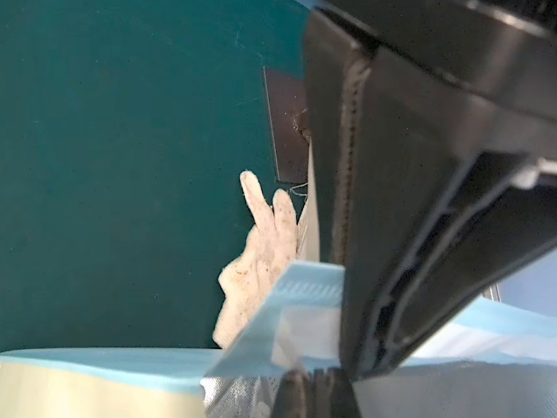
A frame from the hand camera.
How far away from the viewer does the spot at pixel 163,188 sit?

0.416 meters

Taking depth into account, what's the distance between the spot at pixel 67,140 and the spot at pixel 475,88?

0.375 meters

Need depth of the spot at pixel 67,140 from the camera.

0.370 meters

What depth does the camera see the spot at pixel 134,121 at?

0.414 meters

The spot at pixel 195,85: how much farther than the spot at pixel 31,312?

0.150 meters

How far is the spot at pixel 475,88 from me, looking through this camera?

0.058 meters

